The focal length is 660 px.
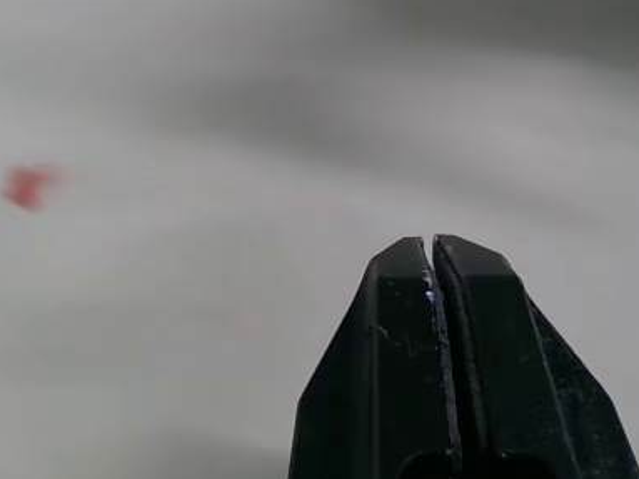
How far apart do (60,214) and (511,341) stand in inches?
5.41

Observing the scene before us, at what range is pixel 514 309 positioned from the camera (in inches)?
2.73

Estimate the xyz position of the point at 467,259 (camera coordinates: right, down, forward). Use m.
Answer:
(0.018, 0.002, 0.079)

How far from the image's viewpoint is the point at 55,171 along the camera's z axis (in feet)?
0.598

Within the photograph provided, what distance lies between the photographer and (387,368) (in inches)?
2.54

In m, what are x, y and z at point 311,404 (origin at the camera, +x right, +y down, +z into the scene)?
(-0.001, 0.016, 0.066)

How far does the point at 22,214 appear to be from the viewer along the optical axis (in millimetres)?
175

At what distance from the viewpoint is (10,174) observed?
18.4 cm

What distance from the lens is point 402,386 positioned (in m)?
0.063

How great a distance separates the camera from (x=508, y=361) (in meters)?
0.064

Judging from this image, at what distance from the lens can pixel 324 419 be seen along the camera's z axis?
6.4cm

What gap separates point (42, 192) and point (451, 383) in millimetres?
145

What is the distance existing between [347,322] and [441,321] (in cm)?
1.0

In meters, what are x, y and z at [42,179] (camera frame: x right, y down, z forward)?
(-0.073, -0.016, 0.181)

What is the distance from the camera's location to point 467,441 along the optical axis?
60 mm
